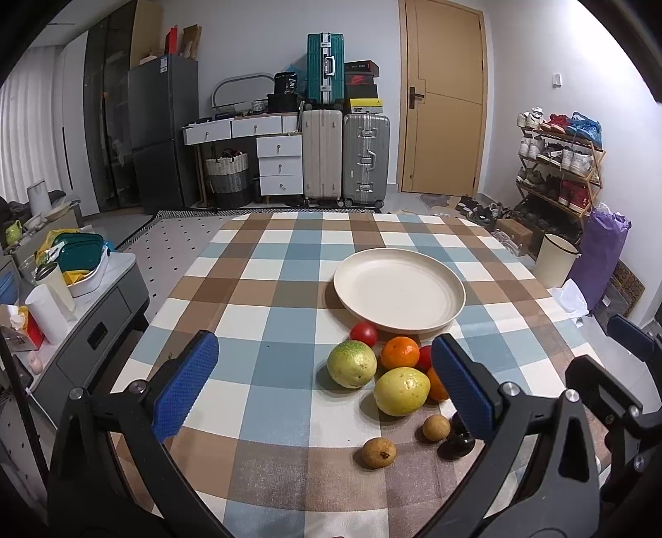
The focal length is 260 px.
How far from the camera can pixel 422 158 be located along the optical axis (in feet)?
7.313

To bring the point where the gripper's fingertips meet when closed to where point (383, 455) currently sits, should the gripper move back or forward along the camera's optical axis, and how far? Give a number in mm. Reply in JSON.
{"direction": "forward", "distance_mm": 22}

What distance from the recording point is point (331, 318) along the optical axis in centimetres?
33.3

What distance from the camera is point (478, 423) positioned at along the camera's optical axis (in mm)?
61

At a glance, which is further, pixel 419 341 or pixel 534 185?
pixel 534 185

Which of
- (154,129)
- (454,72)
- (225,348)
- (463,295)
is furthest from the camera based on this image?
(454,72)

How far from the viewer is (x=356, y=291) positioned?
0.374m

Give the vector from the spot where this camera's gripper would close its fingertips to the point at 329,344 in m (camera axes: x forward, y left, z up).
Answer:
(0.163, -0.007, -0.067)

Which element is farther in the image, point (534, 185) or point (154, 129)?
point (154, 129)

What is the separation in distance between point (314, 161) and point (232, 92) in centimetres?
111.8

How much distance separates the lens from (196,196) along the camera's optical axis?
6.908 feet

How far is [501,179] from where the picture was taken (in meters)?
1.946

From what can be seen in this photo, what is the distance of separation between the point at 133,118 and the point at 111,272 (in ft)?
6.225

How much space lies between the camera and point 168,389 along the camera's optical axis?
0.064m

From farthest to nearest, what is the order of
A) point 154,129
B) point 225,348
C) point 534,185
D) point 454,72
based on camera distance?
point 454,72 > point 154,129 > point 534,185 > point 225,348

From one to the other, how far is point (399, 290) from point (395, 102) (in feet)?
7.318

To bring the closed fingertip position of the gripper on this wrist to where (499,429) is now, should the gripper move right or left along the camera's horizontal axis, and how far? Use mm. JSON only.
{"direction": "right", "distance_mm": 51}

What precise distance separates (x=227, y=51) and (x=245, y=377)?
8.611 ft

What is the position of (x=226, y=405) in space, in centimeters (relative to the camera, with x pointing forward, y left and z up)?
(21.2, 9.8, -14.8)

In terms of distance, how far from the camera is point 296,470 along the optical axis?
0.160m

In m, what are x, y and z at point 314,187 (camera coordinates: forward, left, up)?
(1.932, 0.075, 0.552)

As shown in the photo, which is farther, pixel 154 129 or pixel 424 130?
pixel 424 130

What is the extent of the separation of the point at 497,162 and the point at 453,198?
63.1cm

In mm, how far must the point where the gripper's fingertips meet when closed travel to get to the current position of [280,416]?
147

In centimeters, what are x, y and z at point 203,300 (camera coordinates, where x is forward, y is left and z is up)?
(35.3, 18.2, -6.4)

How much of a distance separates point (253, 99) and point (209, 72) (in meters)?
0.581

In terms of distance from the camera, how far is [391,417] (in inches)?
8.12
